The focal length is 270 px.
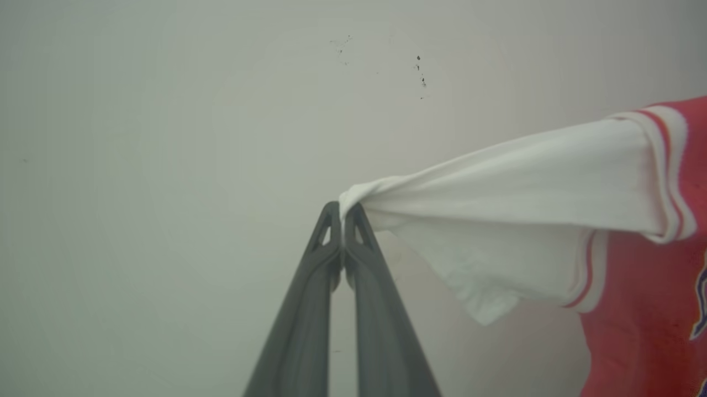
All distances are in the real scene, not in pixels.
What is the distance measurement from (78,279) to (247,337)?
0.924 feet

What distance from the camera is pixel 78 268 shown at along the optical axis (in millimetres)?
400

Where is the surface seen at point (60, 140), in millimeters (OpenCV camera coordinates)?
(-425, -72, 370)

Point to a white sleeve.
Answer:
(525,182)

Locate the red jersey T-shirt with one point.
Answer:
(640, 309)

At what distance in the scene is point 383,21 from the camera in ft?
1.023

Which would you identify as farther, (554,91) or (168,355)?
(168,355)

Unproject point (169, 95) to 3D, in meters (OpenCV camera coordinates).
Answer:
(-0.260, -0.135, 0.378)

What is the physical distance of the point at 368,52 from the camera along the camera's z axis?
12.55 inches

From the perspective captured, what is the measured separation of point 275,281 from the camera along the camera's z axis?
413 mm

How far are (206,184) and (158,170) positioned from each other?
7.7 centimetres

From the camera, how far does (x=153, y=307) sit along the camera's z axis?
0.415 metres

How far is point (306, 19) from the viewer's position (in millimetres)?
331

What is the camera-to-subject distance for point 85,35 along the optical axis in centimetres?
36.0

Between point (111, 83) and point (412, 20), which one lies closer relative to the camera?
point (412, 20)

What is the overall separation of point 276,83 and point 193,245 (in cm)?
26.8

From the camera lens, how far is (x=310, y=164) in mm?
353

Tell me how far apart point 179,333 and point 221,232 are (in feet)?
0.645

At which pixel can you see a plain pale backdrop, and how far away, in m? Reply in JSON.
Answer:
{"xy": [138, 166], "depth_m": 0.387}
